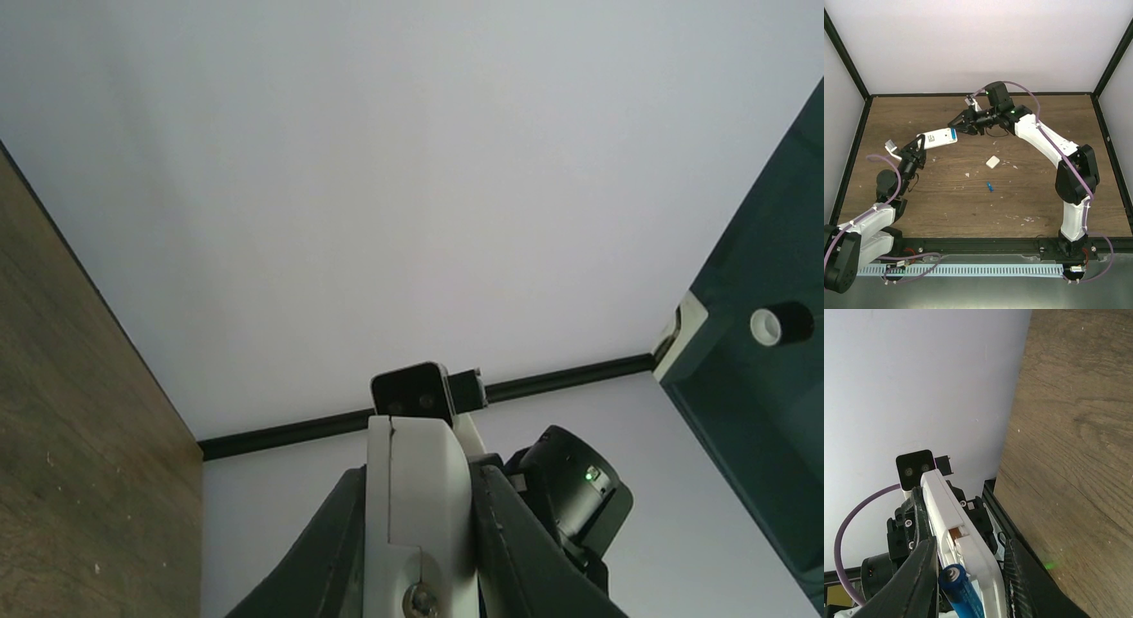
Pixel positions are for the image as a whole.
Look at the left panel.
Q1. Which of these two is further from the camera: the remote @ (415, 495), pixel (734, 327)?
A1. pixel (734, 327)

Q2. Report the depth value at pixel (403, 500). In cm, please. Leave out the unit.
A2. 7.9

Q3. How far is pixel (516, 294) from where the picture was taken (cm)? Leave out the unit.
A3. 83.8

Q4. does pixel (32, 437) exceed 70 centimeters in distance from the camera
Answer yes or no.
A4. No.

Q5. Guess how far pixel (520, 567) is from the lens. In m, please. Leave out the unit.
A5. 0.060

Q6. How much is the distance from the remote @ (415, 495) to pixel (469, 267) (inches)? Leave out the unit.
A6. 27.3

